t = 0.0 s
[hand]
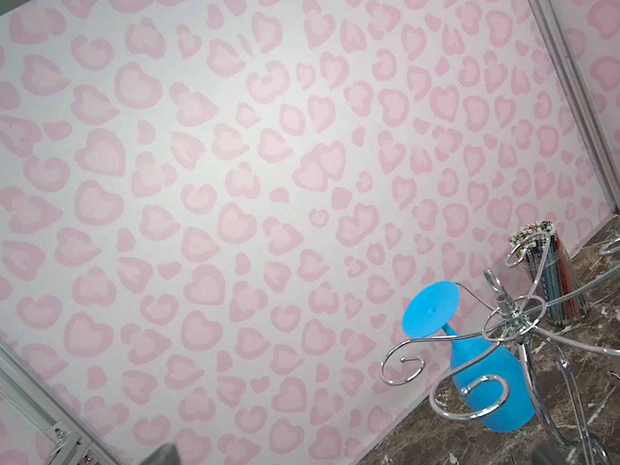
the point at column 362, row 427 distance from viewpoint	74.5 cm
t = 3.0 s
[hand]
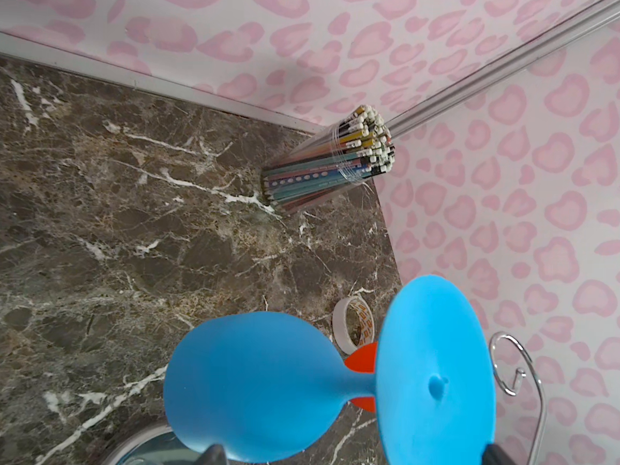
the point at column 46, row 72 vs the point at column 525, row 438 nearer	the point at column 46, row 72
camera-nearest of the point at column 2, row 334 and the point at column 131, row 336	the point at column 2, row 334
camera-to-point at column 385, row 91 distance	70.7 cm
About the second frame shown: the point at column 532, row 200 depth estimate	69.6 cm
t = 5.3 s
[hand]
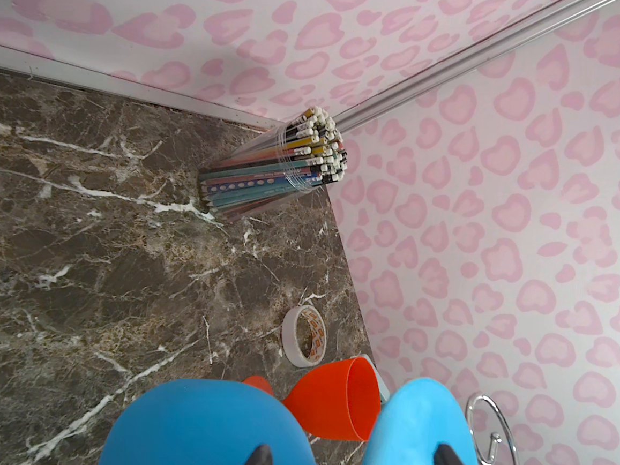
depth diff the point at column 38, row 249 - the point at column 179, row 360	-7.2 cm
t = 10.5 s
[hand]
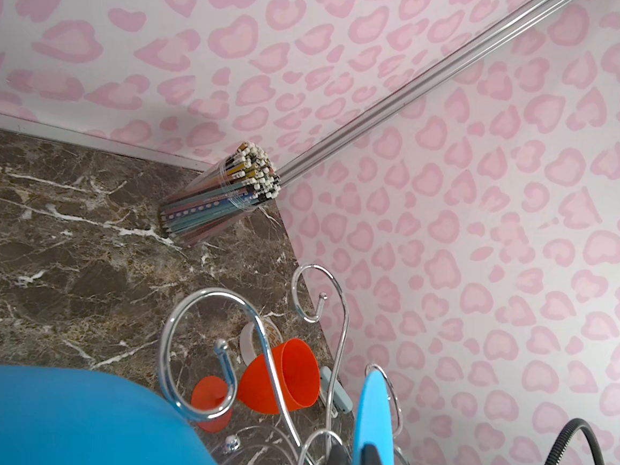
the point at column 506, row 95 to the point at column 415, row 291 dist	44.9 cm
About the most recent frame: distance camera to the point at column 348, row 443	76.1 cm
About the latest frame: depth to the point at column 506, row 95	74.3 cm
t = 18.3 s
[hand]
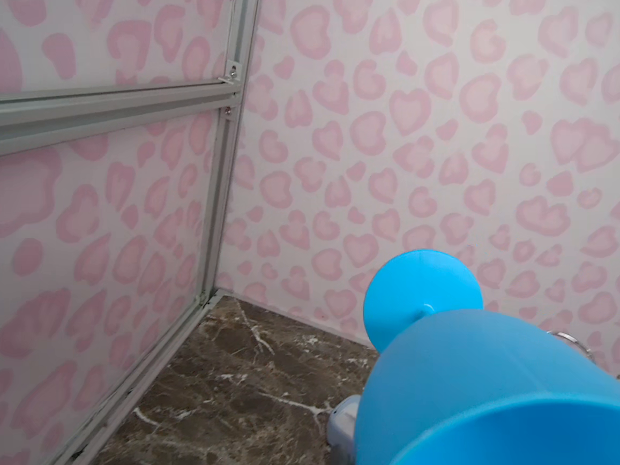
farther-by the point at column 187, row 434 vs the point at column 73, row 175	11.0 cm
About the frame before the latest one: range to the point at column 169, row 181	66.4 cm
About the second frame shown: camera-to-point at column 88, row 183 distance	38.3 cm
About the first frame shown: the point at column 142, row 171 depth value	66.3 cm
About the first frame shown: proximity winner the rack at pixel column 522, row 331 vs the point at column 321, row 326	the rack at pixel column 522, row 331
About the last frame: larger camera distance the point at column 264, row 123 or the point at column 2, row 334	the point at column 264, row 123
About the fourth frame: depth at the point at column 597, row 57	66.6 cm
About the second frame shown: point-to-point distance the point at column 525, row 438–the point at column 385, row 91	75.7 cm
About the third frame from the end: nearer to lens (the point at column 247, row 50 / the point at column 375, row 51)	the point at column 247, row 50
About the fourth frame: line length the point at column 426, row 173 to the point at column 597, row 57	38.1 cm
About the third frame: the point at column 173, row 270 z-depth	44.0 cm
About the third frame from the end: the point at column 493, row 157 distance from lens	69.7 cm
